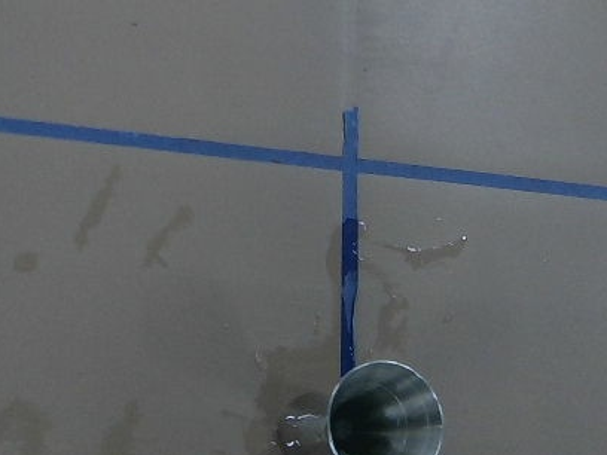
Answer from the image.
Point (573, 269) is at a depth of 450 mm.
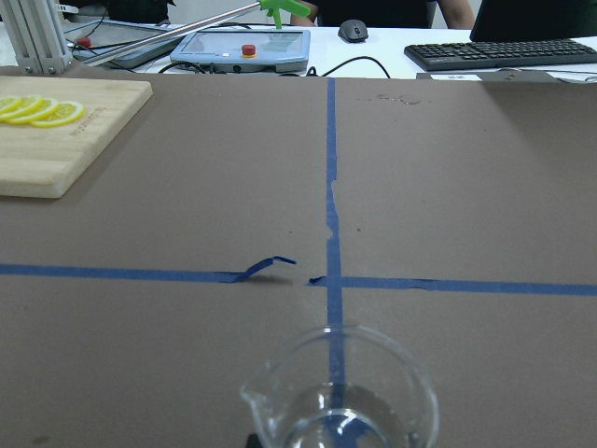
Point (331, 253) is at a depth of 327 mm.
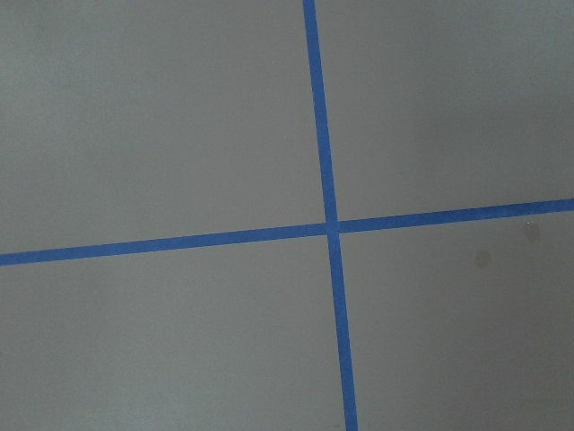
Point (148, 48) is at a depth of 355 mm.
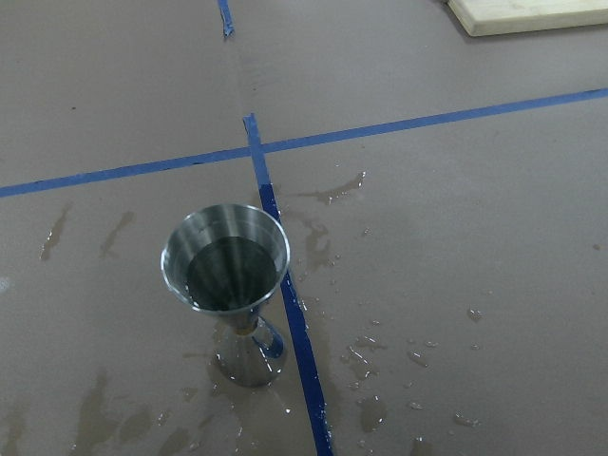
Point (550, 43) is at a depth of 430 mm.
